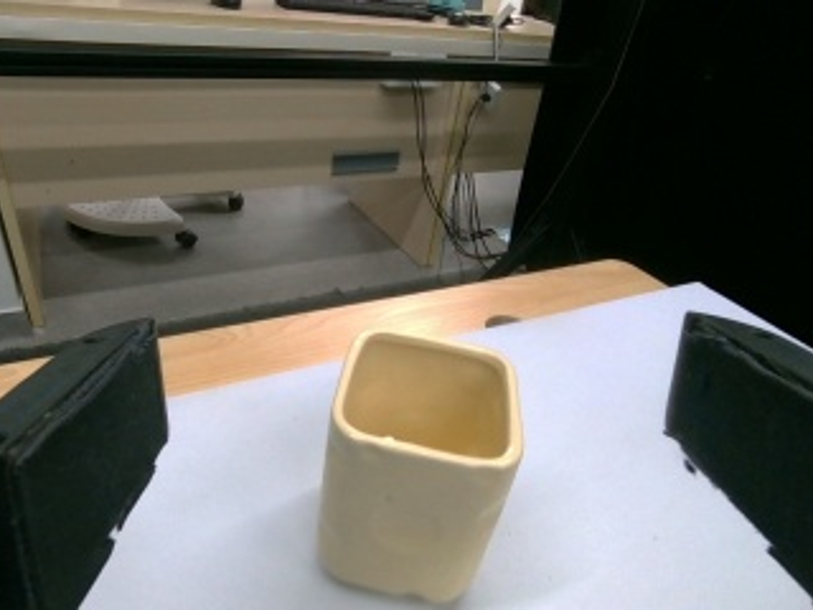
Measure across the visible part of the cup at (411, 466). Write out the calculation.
Real span: about 7.8 cm
Edge pixels: (326, 451), (512, 484)
Span in pixels = sqrt((512 - 326)^2 + (484 - 451)^2) = 189 px
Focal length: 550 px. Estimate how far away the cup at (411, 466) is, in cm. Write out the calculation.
Distance = focal length * real span / span in pixels = 550 * 7.8 / 189 = 22.7 cm
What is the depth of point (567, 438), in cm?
39.3
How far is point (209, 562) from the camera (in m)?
0.287
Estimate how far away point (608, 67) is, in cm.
132.5
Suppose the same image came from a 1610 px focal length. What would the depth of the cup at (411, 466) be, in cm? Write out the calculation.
Distance = focal length * real span / span in pixels = 1610 * 7.8 / 189 = 66.4 cm
